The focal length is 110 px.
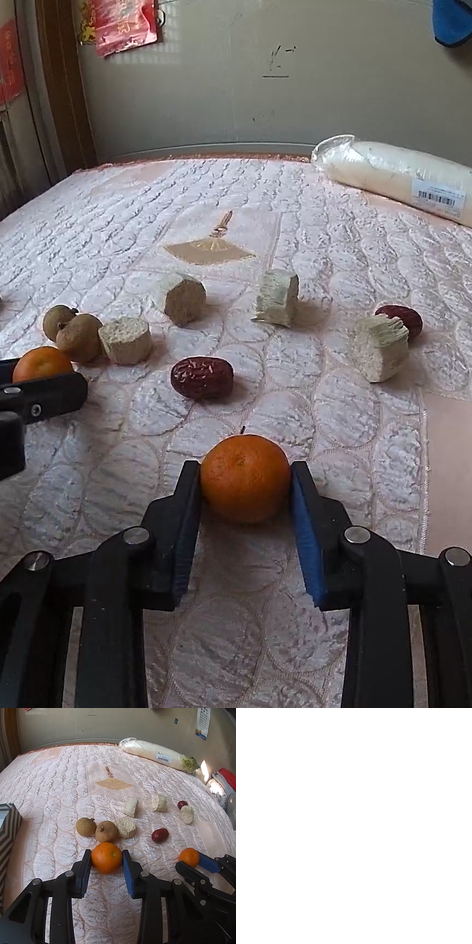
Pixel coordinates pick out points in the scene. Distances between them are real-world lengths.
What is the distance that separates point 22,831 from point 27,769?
242 mm

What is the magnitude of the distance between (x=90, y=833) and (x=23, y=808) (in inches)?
5.51

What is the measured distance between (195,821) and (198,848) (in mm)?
67

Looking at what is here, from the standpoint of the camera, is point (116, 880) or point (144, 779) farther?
point (144, 779)

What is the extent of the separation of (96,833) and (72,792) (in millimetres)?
105

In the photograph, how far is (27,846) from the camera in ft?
0.365

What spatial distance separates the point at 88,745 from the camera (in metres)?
0.360

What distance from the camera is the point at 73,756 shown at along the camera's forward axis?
28.5 centimetres

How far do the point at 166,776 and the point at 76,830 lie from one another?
303 mm

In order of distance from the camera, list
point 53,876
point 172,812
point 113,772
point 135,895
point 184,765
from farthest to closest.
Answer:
1. point 184,765
2. point 113,772
3. point 172,812
4. point 53,876
5. point 135,895

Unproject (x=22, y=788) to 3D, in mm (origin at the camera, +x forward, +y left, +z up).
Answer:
(171, 213, 86)

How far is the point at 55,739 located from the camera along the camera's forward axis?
0.438m

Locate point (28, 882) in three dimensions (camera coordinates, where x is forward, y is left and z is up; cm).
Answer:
(8.8, 10.3, -6.7)

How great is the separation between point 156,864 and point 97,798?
0.140 m

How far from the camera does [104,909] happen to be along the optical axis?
94mm

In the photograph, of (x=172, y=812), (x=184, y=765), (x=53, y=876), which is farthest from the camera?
(x=184, y=765)

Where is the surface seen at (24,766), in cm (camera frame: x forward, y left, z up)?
(23.1, 29.7, 19.8)

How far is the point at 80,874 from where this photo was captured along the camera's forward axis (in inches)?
3.03

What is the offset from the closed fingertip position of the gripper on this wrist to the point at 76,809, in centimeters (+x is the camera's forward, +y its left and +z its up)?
(3.3, 5.0, 6.2)

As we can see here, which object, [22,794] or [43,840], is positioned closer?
[43,840]

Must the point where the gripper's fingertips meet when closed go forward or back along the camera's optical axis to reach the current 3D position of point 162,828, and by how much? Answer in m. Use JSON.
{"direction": "forward", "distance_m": 0.023}

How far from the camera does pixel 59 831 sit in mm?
136

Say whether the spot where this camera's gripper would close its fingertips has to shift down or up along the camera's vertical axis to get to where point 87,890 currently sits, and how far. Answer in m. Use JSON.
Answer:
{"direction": "down", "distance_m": 0.034}

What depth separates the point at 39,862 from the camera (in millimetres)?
105

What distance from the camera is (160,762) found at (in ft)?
1.131

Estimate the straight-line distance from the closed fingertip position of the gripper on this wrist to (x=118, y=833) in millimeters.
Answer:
32

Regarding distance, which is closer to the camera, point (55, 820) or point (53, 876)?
point (53, 876)
